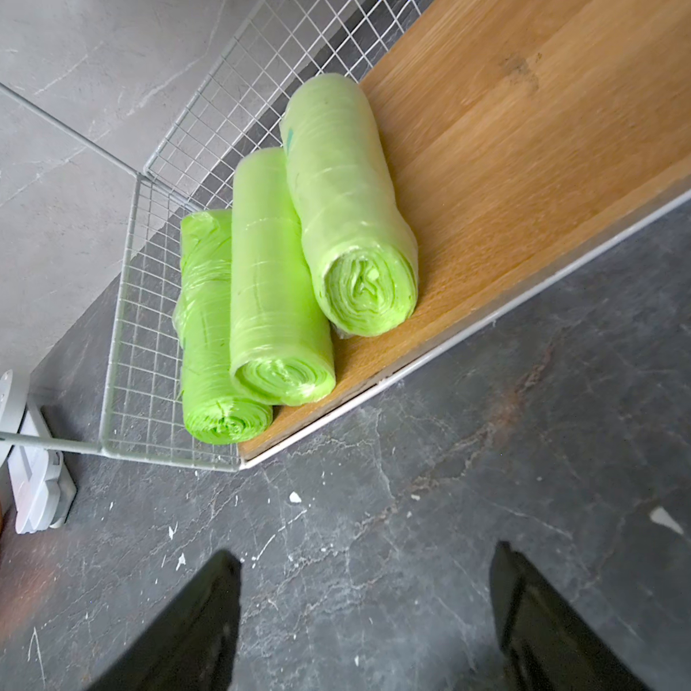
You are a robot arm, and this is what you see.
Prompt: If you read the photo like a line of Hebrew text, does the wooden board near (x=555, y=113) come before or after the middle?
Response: Before

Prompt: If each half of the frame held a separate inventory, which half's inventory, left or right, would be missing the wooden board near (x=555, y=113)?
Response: Left

